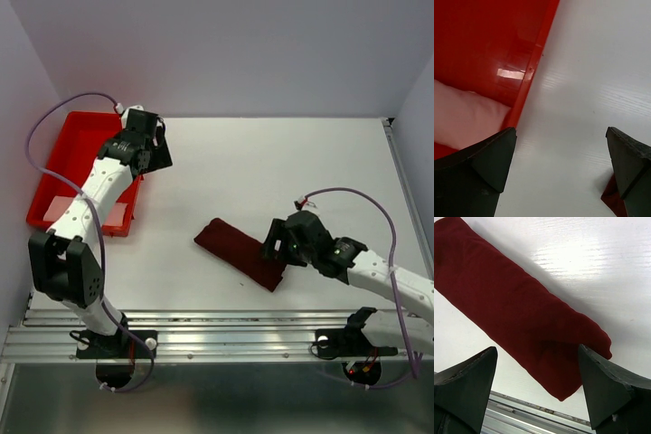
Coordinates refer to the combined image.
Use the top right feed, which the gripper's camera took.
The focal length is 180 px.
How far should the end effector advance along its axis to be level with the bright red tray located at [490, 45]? 20.2 cm.
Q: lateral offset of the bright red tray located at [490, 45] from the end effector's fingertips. That's 12.9 cm to the left.
